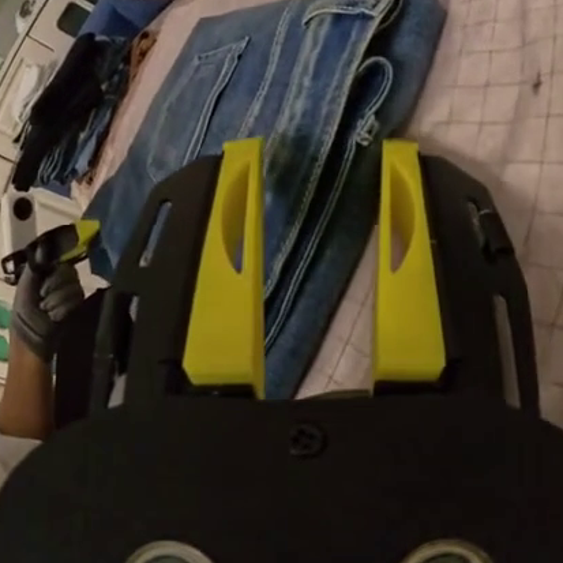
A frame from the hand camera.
> Work out how far the surface at (93, 149) is from the camera's viewpoint.
A) 2400 mm B) 1149 mm
B
> Who's farther from the camera here, the surface at (85, 3) or the surface at (231, 428)?
A) the surface at (231, 428) B) the surface at (85, 3)
B
> quick check: the surface at (42, 168) or the surface at (450, 412) closer to cam?
A) the surface at (450, 412) B) the surface at (42, 168)
A
> need distance the surface at (231, 428) to the surface at (42, 168)
A) 2334 mm B) 1396 mm
B
> Between the surface at (432, 411) and the surface at (173, 451), what's the distance?
A) 26 mm B) 38 mm
B
